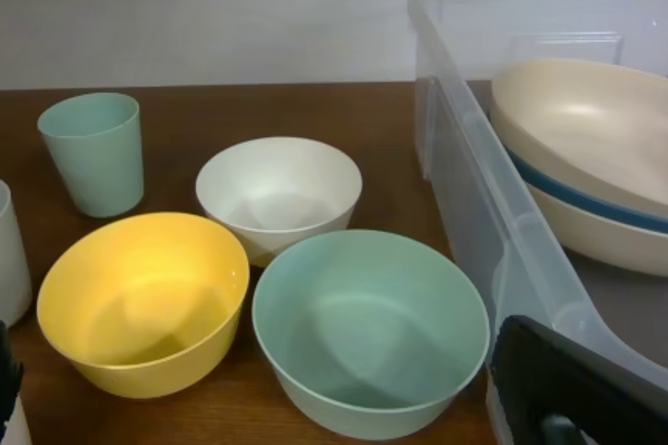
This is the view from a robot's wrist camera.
1. What is the lateral distance, with direction, from the gripper tips to the blue bowl located at (665, 226) in cm?
Right: 22.1 centimetres
2. Measure the sideways offset of the yellow bowl located at (141, 298) from the jaws. In cm, please.
Left: 7.4 centimetres
3. Still short of the yellow bowl located at (141, 298) after the jaws advance 13 centimetres straight ahead? True or false?
True
